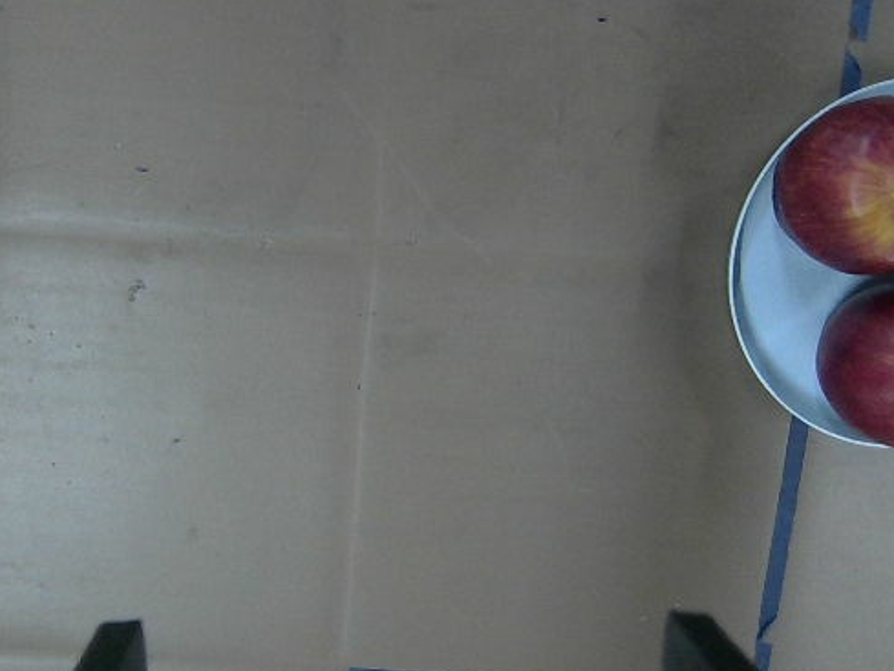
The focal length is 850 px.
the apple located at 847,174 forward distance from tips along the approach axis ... 21.0 cm.
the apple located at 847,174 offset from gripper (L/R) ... 20.2 cm to the right.
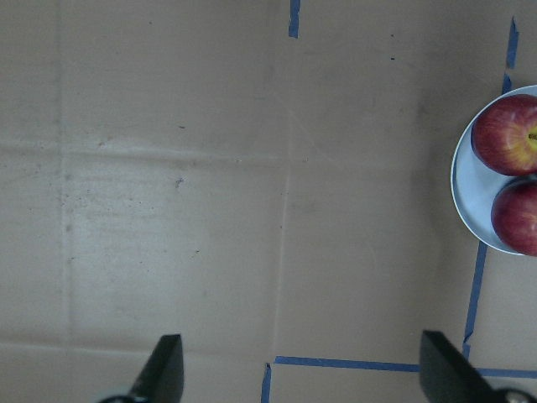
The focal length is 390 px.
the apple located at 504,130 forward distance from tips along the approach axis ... 21.1 cm.
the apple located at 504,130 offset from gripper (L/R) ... 20.2 cm to the right.
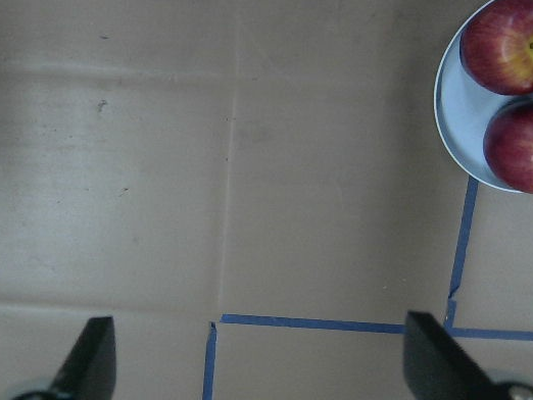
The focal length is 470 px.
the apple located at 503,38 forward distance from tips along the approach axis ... 20.6 cm.
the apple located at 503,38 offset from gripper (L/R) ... 19.6 cm to the right.
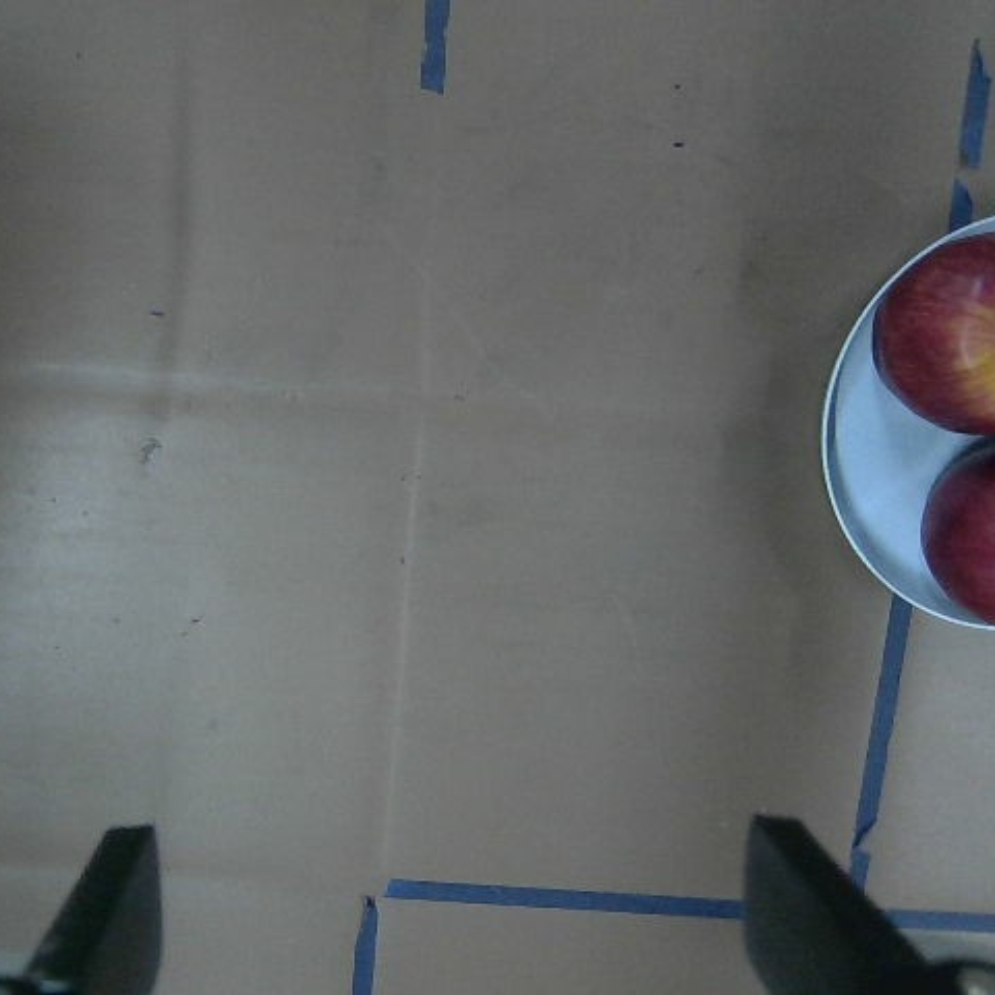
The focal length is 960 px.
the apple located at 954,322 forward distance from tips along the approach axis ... 21.1 cm.
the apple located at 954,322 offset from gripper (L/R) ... 20.2 cm to the right.
